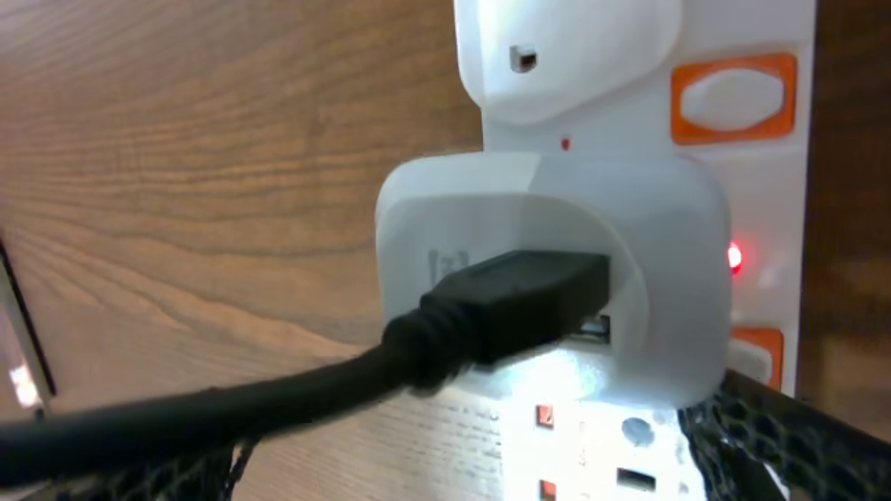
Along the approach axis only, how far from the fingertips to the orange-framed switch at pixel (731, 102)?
approximately 1.9 cm
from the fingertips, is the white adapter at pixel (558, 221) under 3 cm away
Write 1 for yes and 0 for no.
0
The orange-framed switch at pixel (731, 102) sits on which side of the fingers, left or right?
right
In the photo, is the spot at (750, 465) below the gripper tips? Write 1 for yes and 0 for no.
1
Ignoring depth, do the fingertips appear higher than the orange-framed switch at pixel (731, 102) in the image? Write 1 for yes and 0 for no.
0
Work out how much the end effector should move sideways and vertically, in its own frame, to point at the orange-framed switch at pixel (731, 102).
right by 5.6 cm and up by 6.1 cm
